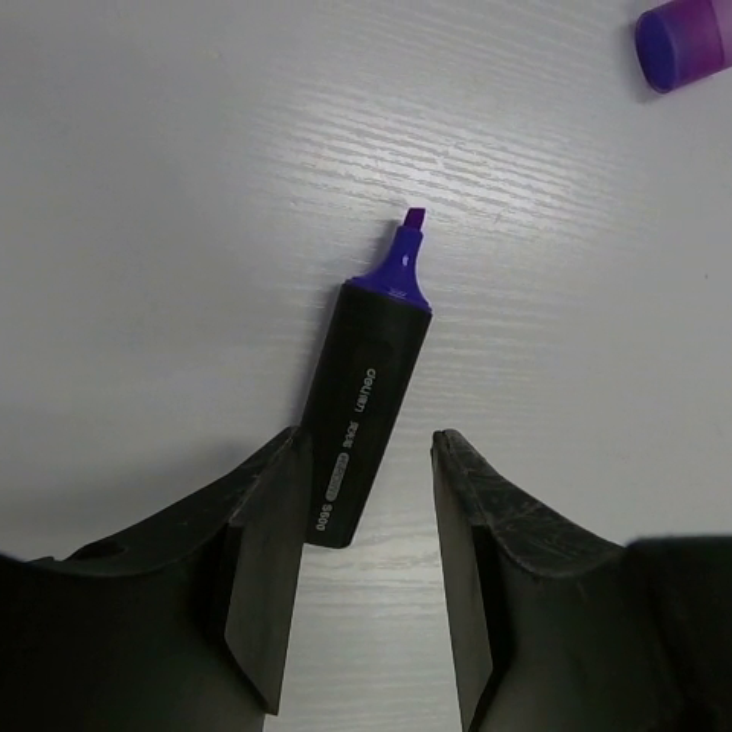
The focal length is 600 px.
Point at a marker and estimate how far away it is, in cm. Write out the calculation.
Position in the image: (380, 321)
Edges: (307, 540), (417, 209)
Size in the image = √((417 − 307)² + (540 − 209)²) = 349 px
Actual size ≈ 9.7 cm
Distance from the camera = focal length × actual size / size in the image = 600 × 9.7 / 349 = 16.7 cm
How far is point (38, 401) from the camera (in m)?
0.150
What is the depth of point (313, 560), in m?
0.177
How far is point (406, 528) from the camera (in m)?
0.185
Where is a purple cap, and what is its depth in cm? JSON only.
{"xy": [688, 38], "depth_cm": 18.3}
